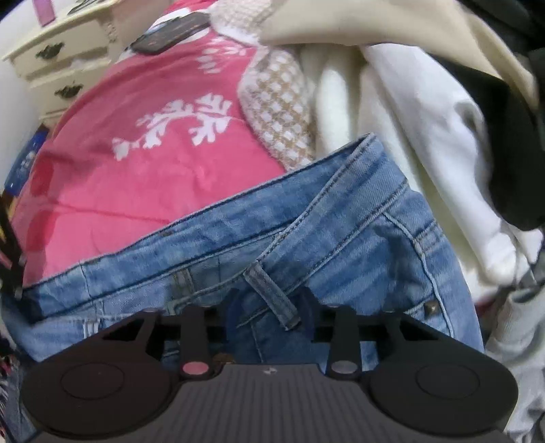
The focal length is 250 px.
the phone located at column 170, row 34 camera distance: 0.289 m
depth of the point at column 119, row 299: 0.156 m
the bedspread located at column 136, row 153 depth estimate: 0.200 m
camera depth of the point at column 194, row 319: 0.082 m
